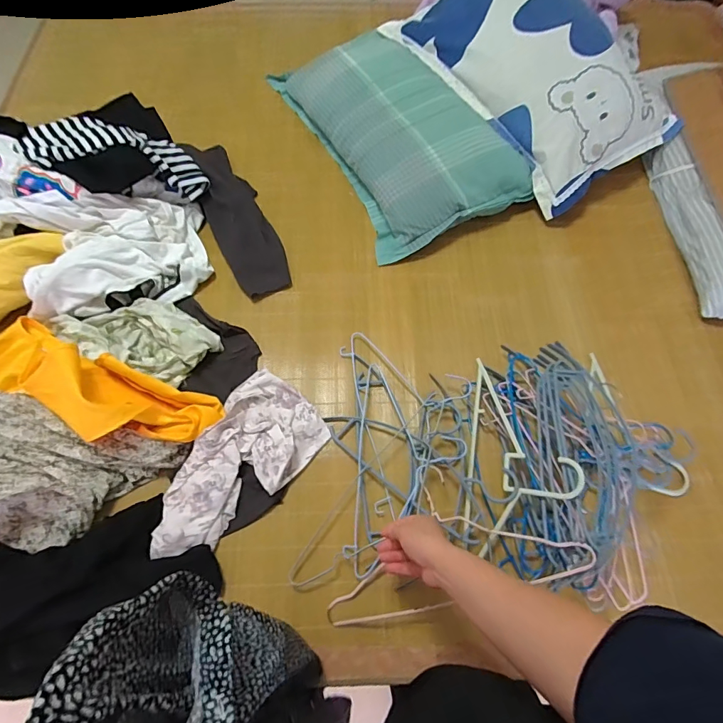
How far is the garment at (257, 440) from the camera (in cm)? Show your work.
Edge pixels: (149, 556), (307, 400)
Real size ~ 39.1 cm
Size in pixels = sqrt((307 - 149)**2 + (556 - 400)**2) = 222 px
Focal length ~ 430 px
Depth = focal length * real size / size in pixels = 430 * 39.1 / 222 = 75.7 cm
